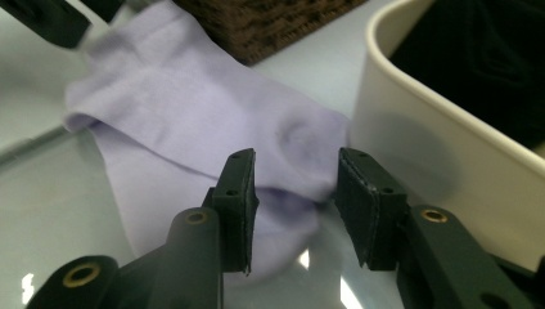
[request] From the viewpoint of this shot, is the point at (283, 259) under 61 millimetres away?
[reply] no
[request] Kindly provide the distance between the point at (152, 120) and the point at (518, 155). Answer in millimeters.
[reply] That's roughly 156 millimetres.
[request] Is the point at (518, 155) less than 50 millimetres out from the lens?
[reply] no
[request] what's the real distance the point at (436, 160) to the point at (415, 32)
Answer in millimeters.
[reply] It comes to 56 millimetres.
[request] Find the distance between the point at (189, 222) and the camera. Answer in millimeters.
[reply] It's about 64 millimetres away.
[request] Okay, the point at (121, 201) versus the point at (415, 32): which one's closer to the camera?
[reply] Should be the point at (415, 32).
